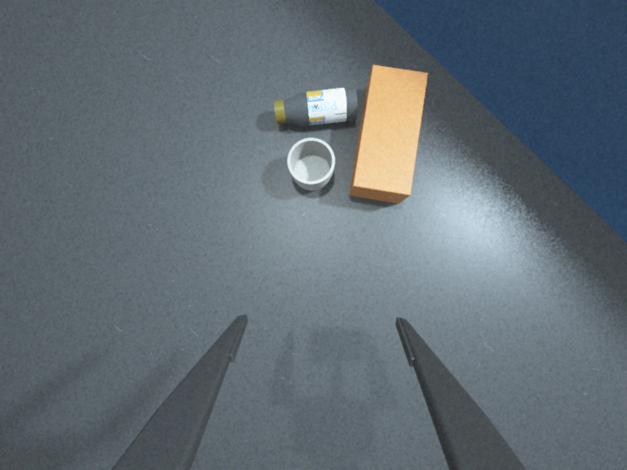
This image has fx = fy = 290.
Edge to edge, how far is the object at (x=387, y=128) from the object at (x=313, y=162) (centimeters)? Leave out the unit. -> 2.7
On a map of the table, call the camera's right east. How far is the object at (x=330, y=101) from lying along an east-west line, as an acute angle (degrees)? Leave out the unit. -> 6
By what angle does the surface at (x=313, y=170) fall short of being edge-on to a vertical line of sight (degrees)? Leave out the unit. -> 90
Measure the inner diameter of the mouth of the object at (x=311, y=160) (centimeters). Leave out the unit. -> 5.5
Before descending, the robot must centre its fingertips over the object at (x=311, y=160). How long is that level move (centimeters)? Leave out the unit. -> 16.4
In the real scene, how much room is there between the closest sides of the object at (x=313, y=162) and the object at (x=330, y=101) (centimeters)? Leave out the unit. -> 3.3
